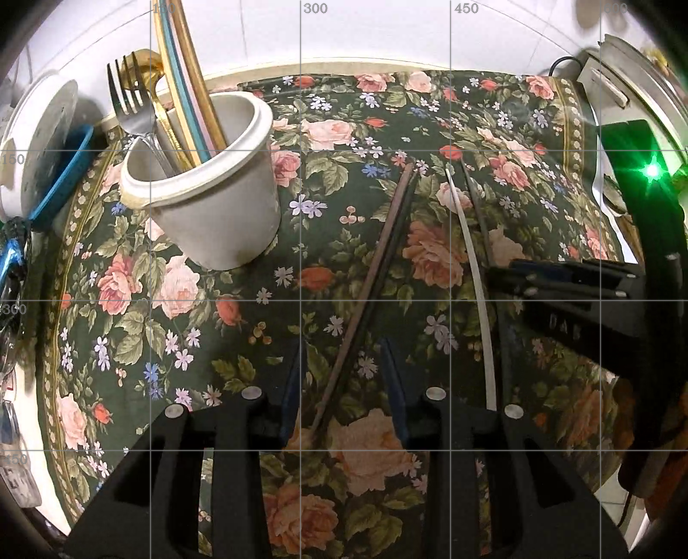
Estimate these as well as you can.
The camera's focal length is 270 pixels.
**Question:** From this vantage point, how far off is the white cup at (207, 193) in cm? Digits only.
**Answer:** 10.5

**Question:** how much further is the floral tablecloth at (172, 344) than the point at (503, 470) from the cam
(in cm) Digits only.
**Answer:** 10.4

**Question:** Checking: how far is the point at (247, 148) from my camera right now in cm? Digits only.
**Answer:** 10.5

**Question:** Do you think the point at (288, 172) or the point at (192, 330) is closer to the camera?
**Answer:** point at (192, 330)

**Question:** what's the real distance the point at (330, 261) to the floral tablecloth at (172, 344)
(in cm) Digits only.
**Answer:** 12.8

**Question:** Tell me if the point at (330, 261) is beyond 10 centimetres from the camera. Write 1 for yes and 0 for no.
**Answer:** 1

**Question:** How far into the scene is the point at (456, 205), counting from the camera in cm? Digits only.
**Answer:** 21.4

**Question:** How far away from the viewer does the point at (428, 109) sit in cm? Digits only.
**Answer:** 28.5

